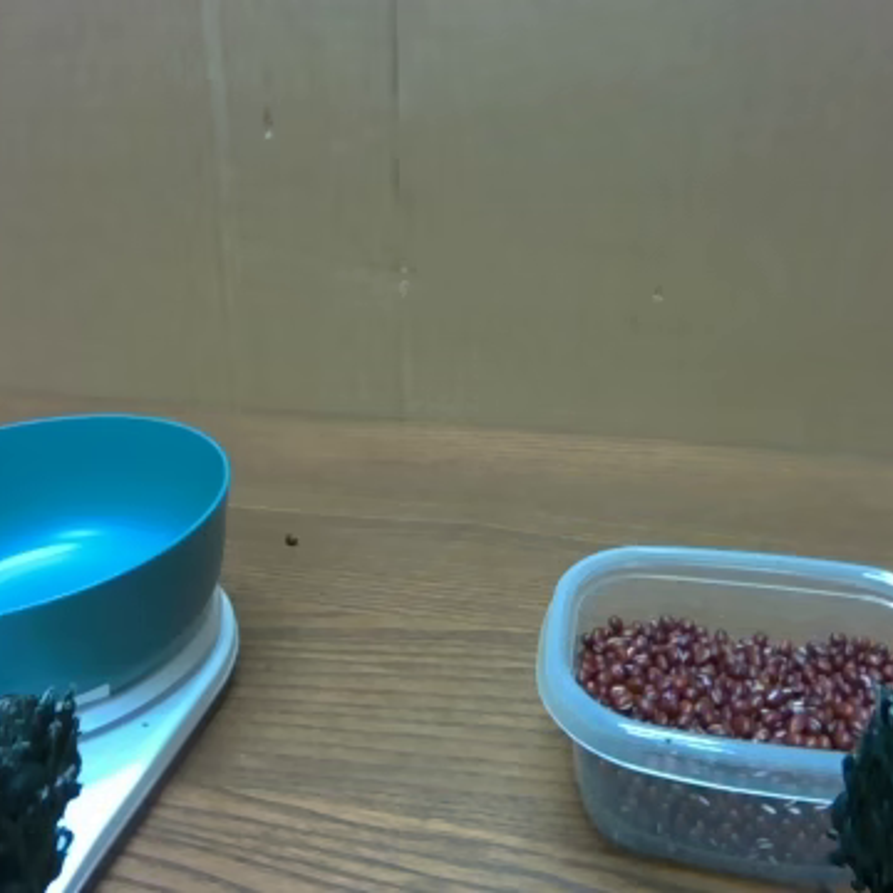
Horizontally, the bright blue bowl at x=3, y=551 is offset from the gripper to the left.
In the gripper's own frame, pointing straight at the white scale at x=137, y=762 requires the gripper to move down.
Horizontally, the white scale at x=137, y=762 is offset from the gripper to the left.
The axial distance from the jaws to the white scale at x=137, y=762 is 6 in.
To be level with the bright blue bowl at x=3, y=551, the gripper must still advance 10 in.
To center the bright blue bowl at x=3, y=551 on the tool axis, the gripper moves 9 in left and 5 in down.
